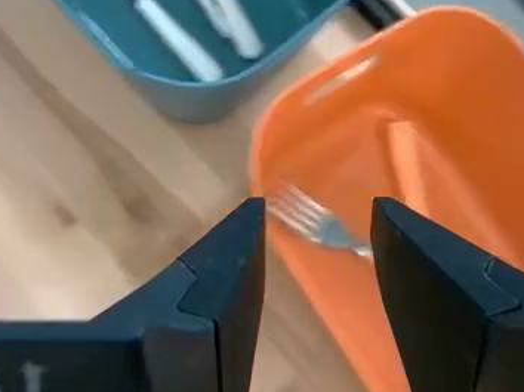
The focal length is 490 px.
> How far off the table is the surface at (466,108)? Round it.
about 2 inches
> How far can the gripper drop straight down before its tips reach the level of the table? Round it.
about 9 inches
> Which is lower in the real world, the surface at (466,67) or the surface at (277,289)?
the surface at (277,289)
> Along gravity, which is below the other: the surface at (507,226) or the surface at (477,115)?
the surface at (507,226)
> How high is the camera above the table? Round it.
about 14 inches
